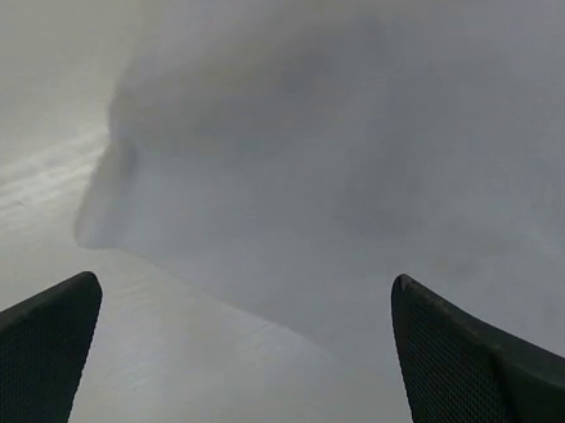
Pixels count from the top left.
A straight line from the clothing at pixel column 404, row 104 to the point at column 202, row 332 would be 16 cm long.
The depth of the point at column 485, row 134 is 26 cm.
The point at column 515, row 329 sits 30 cm from the camera.
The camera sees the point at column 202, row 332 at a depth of 28 cm.
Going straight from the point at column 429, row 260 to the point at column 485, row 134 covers 7 cm.
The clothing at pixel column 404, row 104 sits 25 cm from the camera.
